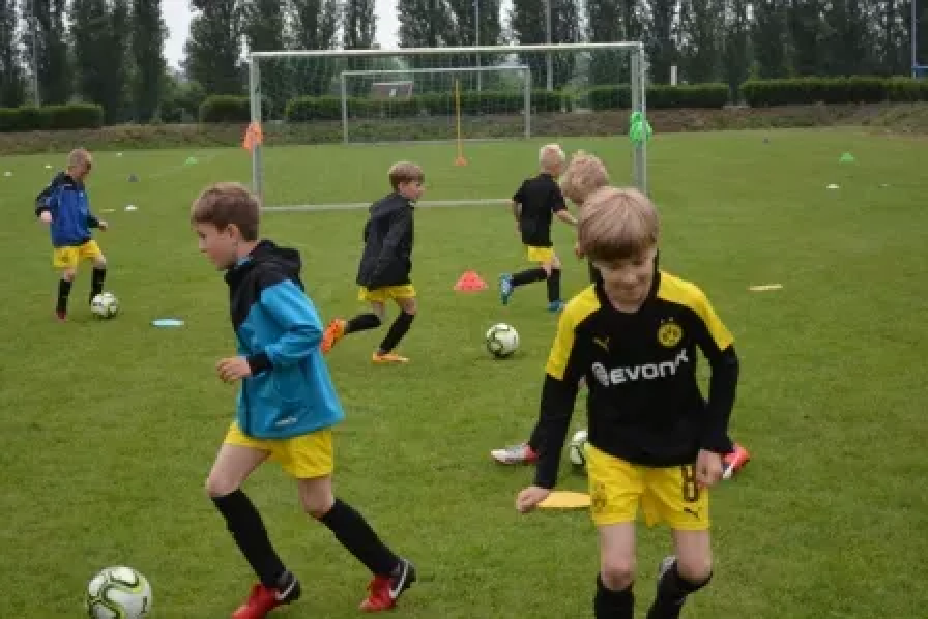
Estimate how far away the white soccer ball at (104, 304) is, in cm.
1318.0
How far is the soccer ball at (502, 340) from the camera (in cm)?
1049.2
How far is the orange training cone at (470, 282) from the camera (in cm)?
1447.7
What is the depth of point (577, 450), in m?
7.23
